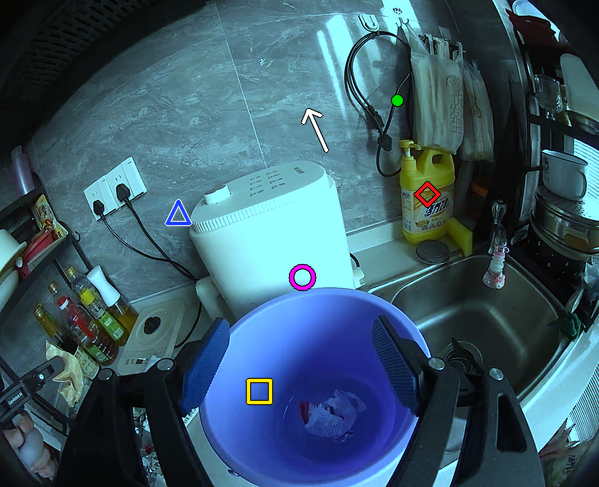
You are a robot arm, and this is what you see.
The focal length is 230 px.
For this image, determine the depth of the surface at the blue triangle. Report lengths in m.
0.44m

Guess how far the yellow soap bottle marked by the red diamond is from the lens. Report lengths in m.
0.42m

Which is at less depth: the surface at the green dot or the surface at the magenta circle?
the surface at the magenta circle

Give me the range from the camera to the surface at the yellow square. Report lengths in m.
0.24m

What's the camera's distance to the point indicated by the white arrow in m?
0.38m

